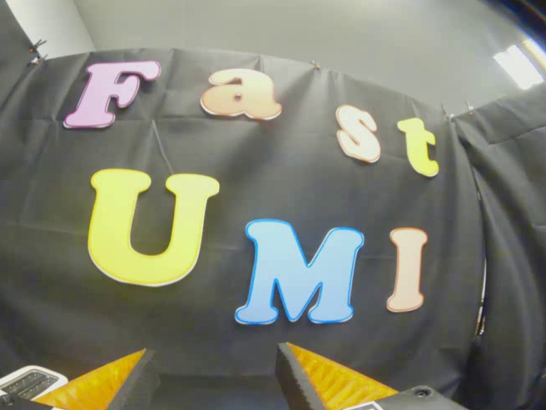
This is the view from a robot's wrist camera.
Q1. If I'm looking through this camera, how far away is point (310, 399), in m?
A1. 0.08

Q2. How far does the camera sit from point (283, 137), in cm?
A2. 80

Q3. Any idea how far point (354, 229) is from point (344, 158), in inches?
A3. 10

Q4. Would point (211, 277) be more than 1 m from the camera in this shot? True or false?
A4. false

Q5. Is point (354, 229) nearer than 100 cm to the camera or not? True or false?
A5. true

